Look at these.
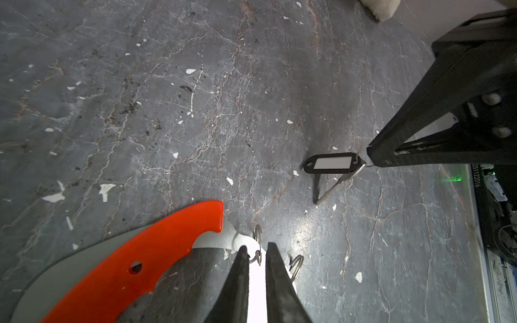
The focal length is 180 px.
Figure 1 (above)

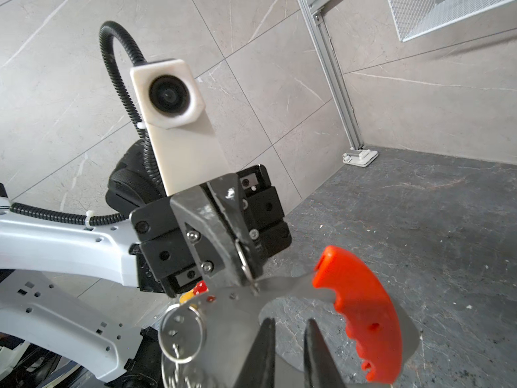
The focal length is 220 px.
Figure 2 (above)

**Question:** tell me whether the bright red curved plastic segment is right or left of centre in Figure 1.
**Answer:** left

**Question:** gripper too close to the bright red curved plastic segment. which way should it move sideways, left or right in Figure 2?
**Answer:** left

